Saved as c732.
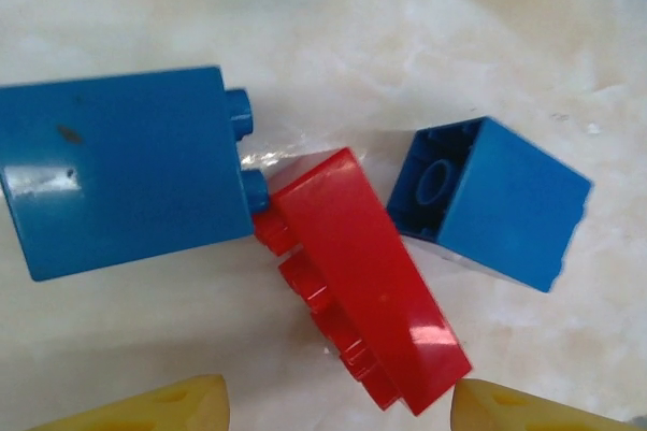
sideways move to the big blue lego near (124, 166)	left 0.037 m
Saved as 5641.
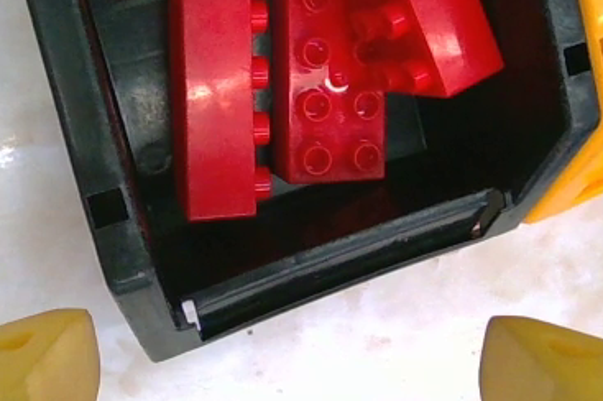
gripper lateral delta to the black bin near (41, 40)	left 0.047 m
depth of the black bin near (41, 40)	0.121 m
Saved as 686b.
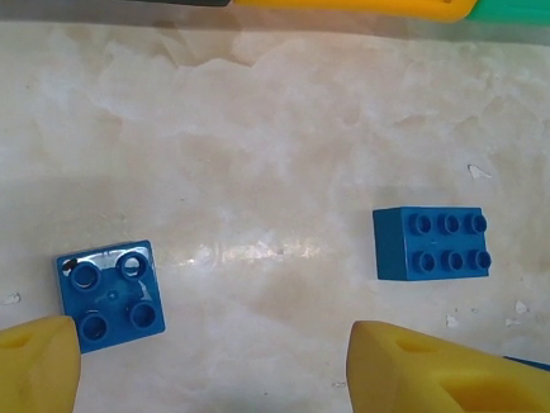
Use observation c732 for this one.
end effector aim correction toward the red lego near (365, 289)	right 0.005 m, then up 0.023 m
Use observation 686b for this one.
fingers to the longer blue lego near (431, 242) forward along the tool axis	0.110 m
